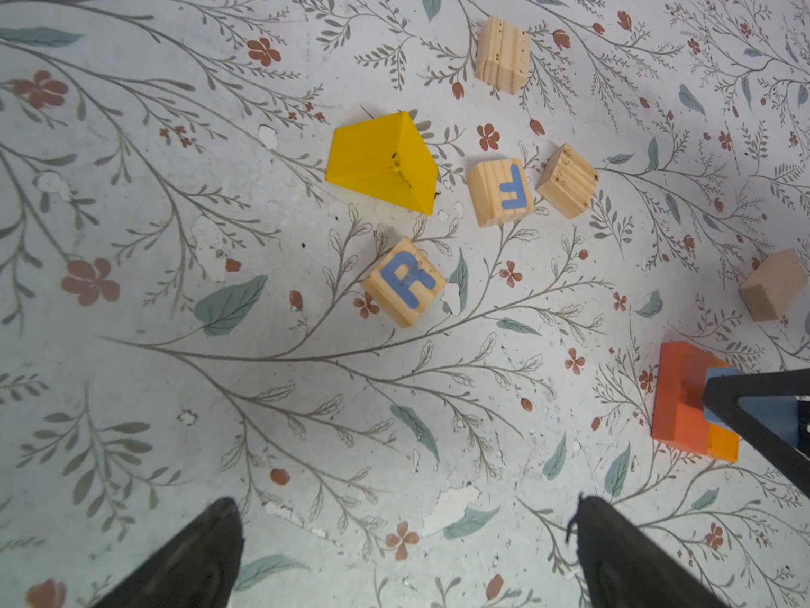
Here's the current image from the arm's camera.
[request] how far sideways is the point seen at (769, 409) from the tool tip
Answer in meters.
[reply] That's 0.20 m to the right.
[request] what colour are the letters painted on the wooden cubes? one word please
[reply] blue
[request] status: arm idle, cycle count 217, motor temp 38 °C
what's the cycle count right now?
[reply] the cycle count is 217.
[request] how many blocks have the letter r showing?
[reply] just one
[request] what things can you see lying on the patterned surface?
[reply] wooden cubes and some coloured blocks
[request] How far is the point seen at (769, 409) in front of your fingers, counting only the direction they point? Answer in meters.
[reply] Something like 0.09 m.
